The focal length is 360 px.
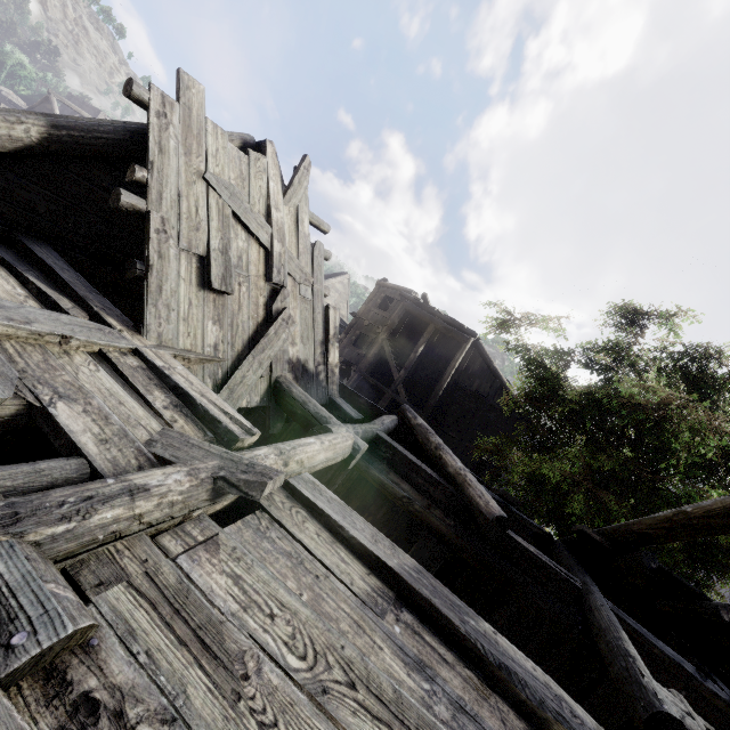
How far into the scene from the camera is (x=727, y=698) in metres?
5.21

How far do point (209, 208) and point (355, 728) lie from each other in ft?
17.9

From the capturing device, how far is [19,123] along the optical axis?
12.9 feet

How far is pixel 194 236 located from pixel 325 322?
3053mm

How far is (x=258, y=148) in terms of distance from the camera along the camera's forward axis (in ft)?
20.9

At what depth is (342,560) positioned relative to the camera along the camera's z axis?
8.80 feet

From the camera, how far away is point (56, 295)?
380 cm

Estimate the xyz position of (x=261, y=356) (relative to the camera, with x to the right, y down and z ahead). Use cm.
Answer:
(-156, -13, 550)

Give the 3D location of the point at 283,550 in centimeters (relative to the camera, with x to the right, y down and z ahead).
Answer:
(-54, 122, 241)

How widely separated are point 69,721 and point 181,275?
4.35 metres

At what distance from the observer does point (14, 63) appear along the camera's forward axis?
4184 centimetres

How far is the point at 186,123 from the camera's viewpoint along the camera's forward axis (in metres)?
4.86

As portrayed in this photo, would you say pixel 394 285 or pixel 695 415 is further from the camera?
pixel 394 285

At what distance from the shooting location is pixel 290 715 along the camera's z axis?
1502mm

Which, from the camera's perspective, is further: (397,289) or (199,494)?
(397,289)

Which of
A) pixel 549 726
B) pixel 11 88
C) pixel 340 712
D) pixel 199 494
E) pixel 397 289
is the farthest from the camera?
pixel 11 88

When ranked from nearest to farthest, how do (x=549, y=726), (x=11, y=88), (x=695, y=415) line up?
(x=549, y=726)
(x=695, y=415)
(x=11, y=88)

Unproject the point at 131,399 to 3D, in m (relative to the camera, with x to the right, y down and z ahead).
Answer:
(-1.98, 0.30, 3.11)

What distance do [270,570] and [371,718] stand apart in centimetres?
87

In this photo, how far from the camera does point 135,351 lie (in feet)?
12.3

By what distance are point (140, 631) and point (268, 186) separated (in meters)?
6.25

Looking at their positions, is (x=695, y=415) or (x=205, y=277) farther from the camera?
(x=695, y=415)

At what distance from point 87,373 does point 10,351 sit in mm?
500
